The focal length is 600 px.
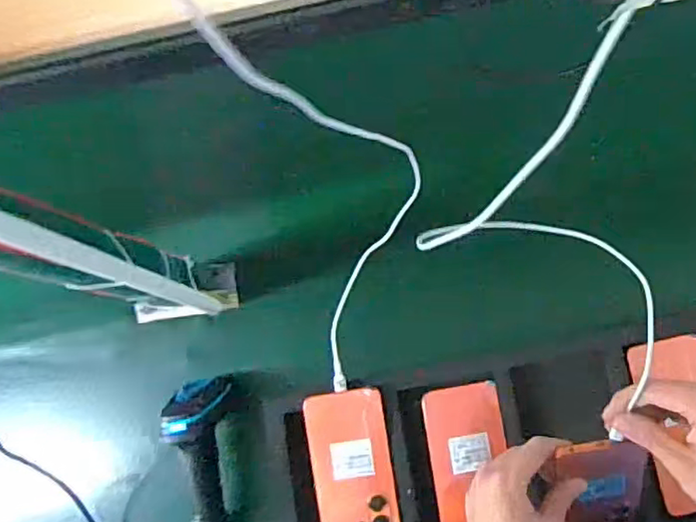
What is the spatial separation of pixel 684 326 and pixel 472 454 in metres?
0.27

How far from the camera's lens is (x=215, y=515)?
2.364 ft

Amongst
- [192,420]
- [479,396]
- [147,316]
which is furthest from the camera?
[147,316]

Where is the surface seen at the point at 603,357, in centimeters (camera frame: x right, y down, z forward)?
(26.0, 9.9, 57.1)

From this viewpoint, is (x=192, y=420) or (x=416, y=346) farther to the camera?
(x=192, y=420)

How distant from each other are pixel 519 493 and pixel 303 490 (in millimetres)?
258

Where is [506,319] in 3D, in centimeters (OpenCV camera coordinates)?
(17.1, 6.2, 61.8)

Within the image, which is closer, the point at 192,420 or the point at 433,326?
the point at 433,326

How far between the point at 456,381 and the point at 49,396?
2.515 feet

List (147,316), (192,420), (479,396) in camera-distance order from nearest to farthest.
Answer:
(479,396)
(192,420)
(147,316)

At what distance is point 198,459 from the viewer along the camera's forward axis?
727 millimetres

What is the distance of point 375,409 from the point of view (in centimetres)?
63.0

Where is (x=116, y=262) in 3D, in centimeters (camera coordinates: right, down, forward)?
(-20.1, 0.3, 61.9)

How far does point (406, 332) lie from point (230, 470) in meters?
0.27

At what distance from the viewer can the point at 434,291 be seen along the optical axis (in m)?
0.64

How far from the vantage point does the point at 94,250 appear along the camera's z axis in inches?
23.30

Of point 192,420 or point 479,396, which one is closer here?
point 479,396

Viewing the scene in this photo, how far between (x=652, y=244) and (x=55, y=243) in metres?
0.56

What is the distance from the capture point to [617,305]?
0.57m

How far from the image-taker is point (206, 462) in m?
0.73

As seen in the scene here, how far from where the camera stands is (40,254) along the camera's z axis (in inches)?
21.44

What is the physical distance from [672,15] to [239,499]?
0.70 meters

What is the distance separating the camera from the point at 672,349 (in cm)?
55.6
